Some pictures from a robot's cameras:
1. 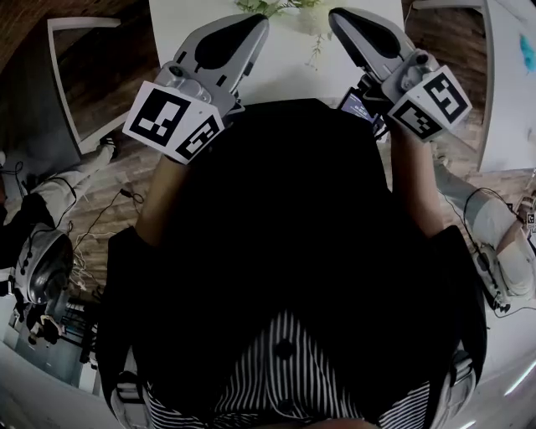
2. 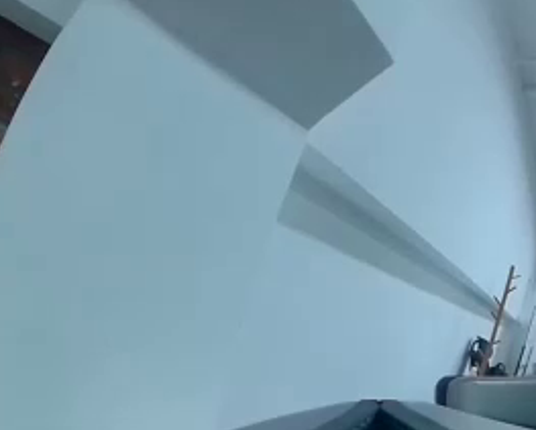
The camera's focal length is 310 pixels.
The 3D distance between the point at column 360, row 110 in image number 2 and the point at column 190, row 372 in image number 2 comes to 62.6 centimetres.
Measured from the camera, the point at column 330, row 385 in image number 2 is 93.9 centimetres away.
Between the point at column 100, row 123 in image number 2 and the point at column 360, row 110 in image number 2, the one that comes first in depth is the point at column 100, row 123 in image number 2.
